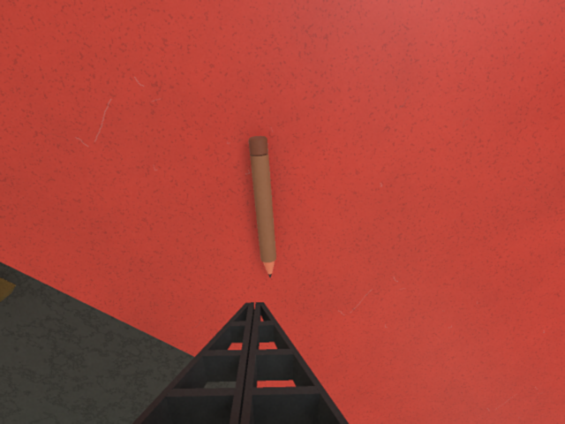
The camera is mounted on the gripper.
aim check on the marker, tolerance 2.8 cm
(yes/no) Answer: yes
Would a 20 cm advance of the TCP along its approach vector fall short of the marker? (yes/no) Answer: no
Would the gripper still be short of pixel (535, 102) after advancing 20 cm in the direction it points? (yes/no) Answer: no
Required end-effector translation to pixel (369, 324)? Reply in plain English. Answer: 9.0 cm to the right, 10.7 cm down and 9.3 cm forward, gripper frame.
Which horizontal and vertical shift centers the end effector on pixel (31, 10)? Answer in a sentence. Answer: The offset is 11.8 cm to the left and 12.1 cm up.
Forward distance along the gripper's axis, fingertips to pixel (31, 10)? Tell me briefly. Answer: 8.7 cm in the pointing direction.
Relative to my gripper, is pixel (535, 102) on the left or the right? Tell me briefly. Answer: Right, no doubt.
